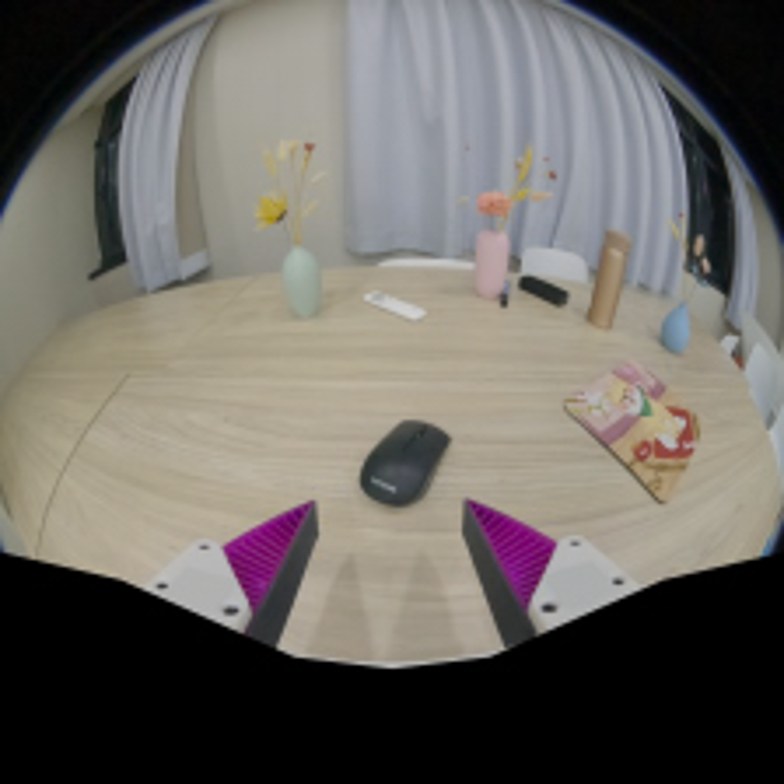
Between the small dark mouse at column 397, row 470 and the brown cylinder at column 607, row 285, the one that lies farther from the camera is the brown cylinder.
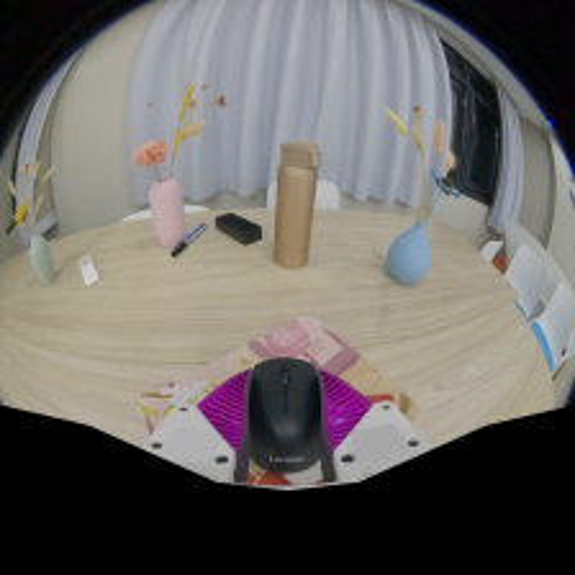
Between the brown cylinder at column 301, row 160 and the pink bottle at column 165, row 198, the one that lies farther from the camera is the pink bottle.
